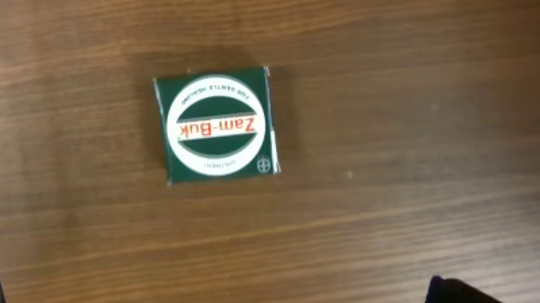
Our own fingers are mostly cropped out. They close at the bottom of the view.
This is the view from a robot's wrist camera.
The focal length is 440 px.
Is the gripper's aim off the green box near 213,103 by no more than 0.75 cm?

No.

